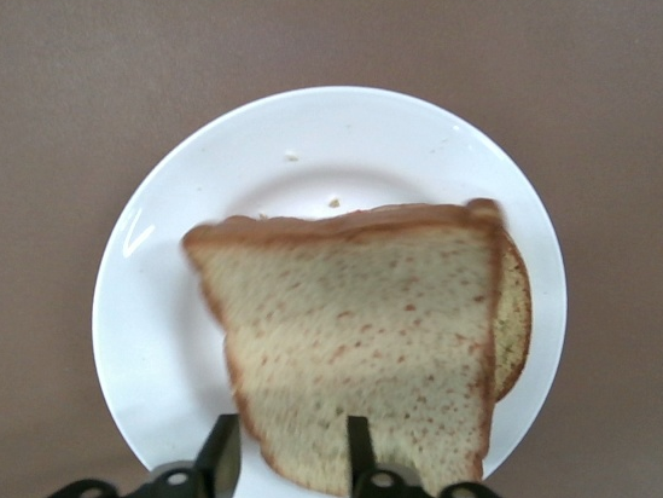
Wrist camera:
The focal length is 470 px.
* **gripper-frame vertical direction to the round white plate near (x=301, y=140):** up
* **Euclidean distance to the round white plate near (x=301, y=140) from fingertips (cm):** 12.7
